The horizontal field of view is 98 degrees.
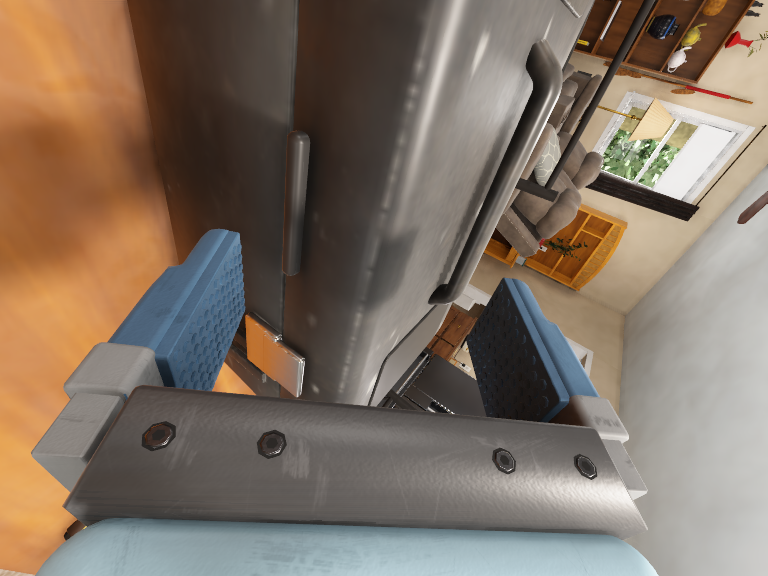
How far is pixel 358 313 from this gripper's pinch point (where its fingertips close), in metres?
0.037

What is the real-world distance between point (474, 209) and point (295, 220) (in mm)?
129

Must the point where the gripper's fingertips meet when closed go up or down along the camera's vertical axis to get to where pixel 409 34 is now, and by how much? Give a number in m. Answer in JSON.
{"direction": "up", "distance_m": 0.076}

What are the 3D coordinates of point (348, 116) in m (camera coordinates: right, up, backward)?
(-0.013, 0.061, -0.119)

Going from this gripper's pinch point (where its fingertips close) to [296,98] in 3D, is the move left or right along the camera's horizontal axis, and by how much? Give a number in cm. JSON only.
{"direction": "left", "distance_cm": 2.8}

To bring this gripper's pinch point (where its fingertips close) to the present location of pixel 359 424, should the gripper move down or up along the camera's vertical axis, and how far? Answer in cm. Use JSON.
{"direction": "down", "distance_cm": 2.3}

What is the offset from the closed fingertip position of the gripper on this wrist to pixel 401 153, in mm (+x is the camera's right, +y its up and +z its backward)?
(12, 50, 14)

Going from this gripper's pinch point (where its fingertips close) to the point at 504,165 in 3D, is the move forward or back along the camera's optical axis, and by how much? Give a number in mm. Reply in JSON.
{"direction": "forward", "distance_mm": 52}

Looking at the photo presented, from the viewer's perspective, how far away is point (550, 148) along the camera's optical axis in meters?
2.509

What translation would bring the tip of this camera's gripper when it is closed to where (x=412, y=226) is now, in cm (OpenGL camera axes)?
(1.8, 2.9, -1.4)

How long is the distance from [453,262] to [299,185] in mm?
150

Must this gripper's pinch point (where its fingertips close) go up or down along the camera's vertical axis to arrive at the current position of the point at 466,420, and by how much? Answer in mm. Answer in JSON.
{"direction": "down", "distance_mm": 25}

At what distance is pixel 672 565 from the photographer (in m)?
1.867

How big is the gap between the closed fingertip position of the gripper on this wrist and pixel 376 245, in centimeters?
2.3

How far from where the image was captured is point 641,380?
3365 mm

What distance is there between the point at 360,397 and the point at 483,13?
0.209 meters

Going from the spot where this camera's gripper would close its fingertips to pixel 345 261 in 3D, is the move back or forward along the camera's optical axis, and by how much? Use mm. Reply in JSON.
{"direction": "forward", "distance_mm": 21}

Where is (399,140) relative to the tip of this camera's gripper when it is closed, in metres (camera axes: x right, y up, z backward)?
(0.011, 0.053, 0.016)

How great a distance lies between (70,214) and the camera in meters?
0.193

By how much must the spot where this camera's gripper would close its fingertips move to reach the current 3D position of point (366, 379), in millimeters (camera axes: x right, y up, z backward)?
(-6, -57, -86)
